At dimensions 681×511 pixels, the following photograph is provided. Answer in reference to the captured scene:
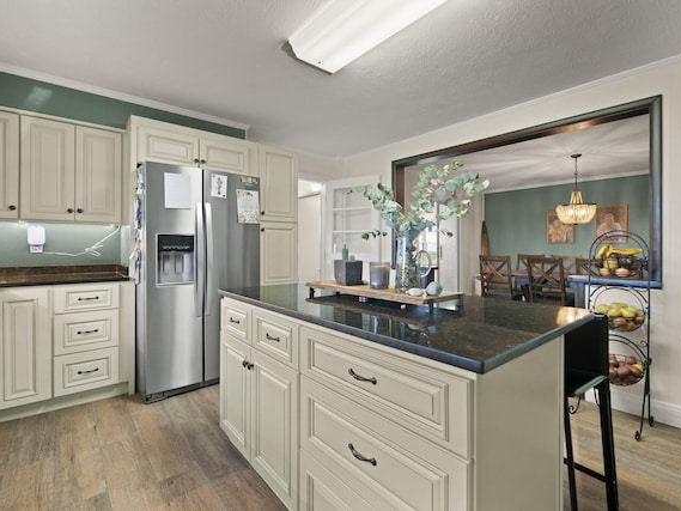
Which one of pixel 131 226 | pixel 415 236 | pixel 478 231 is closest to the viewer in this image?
pixel 415 236

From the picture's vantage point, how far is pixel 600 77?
2551mm

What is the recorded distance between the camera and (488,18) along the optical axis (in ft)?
6.33

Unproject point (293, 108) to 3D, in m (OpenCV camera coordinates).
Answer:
(-0.42, -1.33, 3.20)

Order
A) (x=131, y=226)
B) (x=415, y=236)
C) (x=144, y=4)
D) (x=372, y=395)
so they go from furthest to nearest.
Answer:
(x=131, y=226) → (x=144, y=4) → (x=415, y=236) → (x=372, y=395)

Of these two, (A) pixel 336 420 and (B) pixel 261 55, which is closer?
(A) pixel 336 420

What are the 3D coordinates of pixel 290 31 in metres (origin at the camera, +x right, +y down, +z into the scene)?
(-0.29, -1.31, 2.08)

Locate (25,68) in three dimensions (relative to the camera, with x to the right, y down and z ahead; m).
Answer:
(-2.25, -1.34, 2.56)

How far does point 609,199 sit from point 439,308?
18.6 feet

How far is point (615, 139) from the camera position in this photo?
3.89 m

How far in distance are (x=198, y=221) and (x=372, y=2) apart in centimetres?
191

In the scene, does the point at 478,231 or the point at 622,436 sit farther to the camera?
the point at 478,231

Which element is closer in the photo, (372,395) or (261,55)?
(372,395)

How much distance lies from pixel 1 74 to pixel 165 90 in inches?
41.7

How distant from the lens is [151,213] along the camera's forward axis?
8.45 ft

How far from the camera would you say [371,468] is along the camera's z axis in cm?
107

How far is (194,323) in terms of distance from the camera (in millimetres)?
2772

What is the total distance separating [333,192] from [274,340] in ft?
11.4

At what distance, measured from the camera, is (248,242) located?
3.09m

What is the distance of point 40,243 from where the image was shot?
2768 mm

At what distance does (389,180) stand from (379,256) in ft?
3.10

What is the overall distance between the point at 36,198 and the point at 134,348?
4.24ft

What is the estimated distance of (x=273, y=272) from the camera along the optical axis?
3457mm
